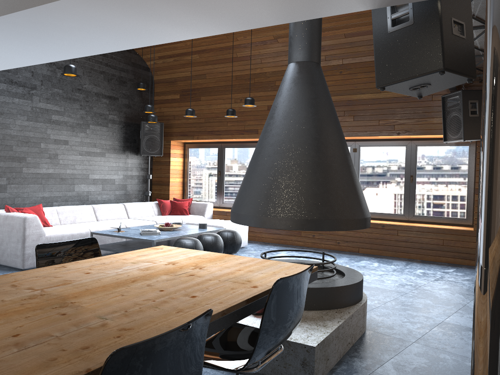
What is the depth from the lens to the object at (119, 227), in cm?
591.1
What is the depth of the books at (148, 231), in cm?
575.5
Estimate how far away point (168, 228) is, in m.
6.231
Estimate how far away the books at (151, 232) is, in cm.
579.4
